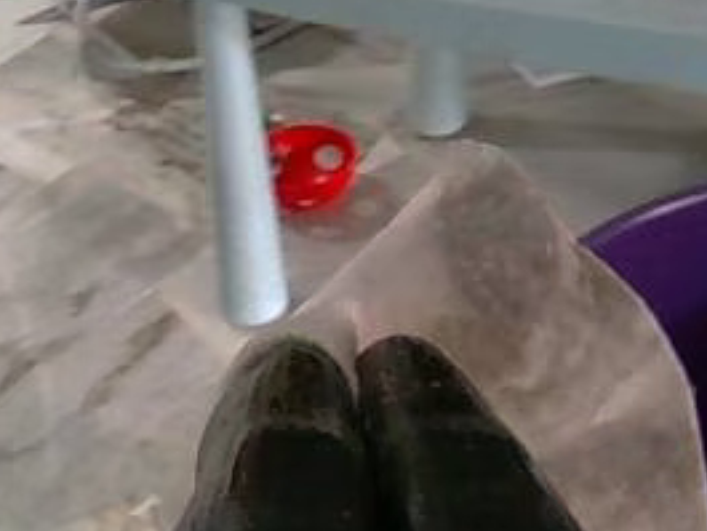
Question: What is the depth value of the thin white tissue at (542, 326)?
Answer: 11.6 cm.

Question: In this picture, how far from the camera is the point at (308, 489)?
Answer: 6.7 cm.

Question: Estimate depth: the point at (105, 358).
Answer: 124.8 cm.

